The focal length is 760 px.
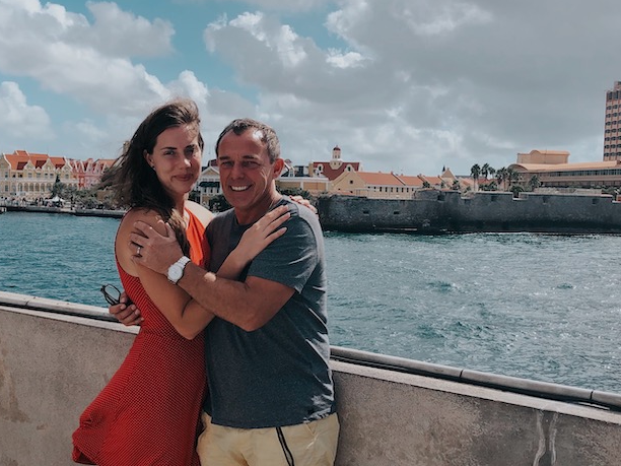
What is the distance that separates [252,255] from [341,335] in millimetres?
16071

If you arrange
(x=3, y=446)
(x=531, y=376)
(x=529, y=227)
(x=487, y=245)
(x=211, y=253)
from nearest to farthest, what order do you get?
(x=211, y=253), (x=3, y=446), (x=531, y=376), (x=487, y=245), (x=529, y=227)

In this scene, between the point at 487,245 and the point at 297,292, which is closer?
the point at 297,292

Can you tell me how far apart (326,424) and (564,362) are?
15.0 m

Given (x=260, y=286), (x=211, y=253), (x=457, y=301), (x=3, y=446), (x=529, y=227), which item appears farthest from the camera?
(x=529, y=227)

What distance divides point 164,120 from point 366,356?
78 centimetres

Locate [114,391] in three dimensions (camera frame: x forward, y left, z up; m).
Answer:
(1.81, 0.47, -0.38)

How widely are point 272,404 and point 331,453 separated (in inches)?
7.8

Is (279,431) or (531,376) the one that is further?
(531,376)

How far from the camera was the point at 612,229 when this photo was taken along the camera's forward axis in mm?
59790

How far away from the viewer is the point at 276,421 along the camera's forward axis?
163cm

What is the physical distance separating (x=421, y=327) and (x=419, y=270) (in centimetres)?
1319

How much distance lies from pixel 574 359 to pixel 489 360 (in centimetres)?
195

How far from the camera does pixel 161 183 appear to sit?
72.4 inches

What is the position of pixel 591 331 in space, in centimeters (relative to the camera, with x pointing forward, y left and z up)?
(2014, -725, -256)

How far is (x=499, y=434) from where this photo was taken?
159 centimetres

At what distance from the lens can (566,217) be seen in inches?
2337

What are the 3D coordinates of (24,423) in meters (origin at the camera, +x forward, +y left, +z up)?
(2.52, 0.97, -0.65)

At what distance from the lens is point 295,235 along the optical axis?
1.59 m

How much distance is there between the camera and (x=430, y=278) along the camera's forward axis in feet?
95.9

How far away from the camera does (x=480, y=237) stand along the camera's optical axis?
5476 cm

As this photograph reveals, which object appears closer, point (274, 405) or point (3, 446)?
point (274, 405)

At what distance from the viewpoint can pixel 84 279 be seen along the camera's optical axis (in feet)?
79.7
